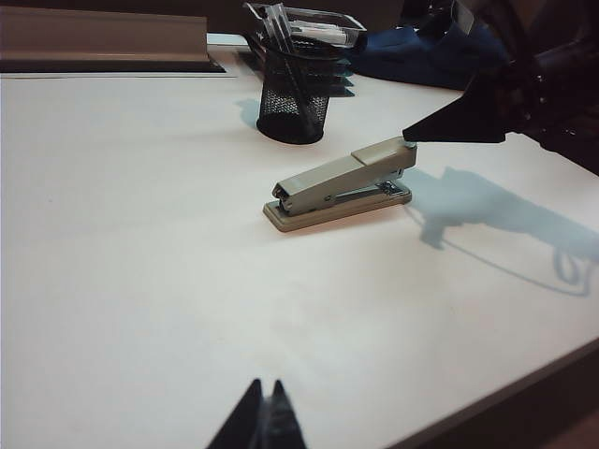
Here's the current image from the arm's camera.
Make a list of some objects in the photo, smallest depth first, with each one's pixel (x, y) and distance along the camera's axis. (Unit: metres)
1. beige stapler: [365, 180]; 0.384 m
2. black mesh pen holder: [296, 94]; 0.472 m
3. black desk organizer: [340, 85]; 0.650 m
4. clear plastic box: [339, 30]; 0.665 m

